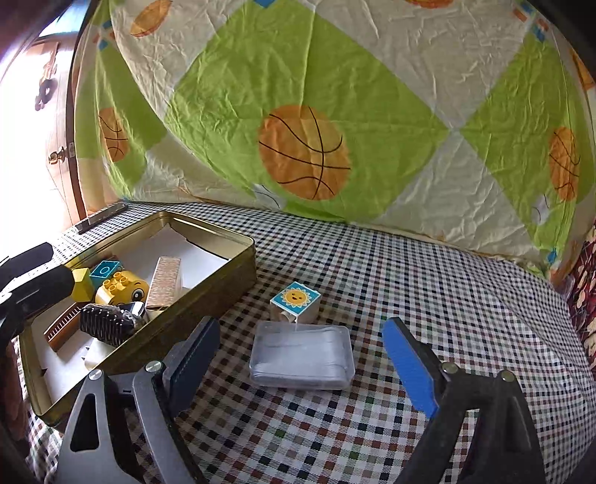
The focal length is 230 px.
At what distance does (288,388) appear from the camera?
158 mm

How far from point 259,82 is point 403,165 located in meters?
0.267

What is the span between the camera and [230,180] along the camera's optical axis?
16.28 inches

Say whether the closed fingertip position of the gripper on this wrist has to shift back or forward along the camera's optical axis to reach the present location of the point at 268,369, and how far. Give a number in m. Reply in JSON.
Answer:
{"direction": "forward", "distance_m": 0.022}

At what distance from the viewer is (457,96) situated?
22.6cm

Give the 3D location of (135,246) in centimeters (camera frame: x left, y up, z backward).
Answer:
(25.0, 1.5, -28.1)

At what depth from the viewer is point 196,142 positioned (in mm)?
373

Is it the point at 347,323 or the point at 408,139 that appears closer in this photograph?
the point at 347,323

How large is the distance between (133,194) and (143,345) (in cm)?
50.2

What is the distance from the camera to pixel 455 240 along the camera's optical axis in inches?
13.76

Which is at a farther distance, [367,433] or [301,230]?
[301,230]

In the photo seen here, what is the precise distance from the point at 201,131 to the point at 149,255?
24.8 cm

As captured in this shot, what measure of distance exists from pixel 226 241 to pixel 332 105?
0.252m

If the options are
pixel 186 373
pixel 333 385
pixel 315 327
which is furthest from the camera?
pixel 315 327

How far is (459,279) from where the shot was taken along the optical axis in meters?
0.285

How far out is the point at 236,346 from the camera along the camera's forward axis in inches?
7.41

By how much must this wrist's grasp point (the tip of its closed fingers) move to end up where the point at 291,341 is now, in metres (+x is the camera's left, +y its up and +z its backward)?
(0.009, -0.032, -0.045)

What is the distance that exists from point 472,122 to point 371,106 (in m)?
0.172

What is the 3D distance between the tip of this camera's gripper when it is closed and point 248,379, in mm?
83

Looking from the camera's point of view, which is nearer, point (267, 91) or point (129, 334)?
point (129, 334)

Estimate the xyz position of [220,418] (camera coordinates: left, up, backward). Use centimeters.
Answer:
(5.8, -11.8, -12.9)

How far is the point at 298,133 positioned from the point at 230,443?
38.8 centimetres

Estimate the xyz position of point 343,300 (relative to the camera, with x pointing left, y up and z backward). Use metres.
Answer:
(-0.048, -0.050, -0.250)

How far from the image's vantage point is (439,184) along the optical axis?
309 mm

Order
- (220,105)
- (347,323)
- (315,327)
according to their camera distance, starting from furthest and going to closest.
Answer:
1. (220,105)
2. (347,323)
3. (315,327)

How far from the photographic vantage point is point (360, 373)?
0.565ft

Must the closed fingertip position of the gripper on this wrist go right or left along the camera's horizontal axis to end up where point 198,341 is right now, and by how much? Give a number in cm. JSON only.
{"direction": "left", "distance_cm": 4.6}
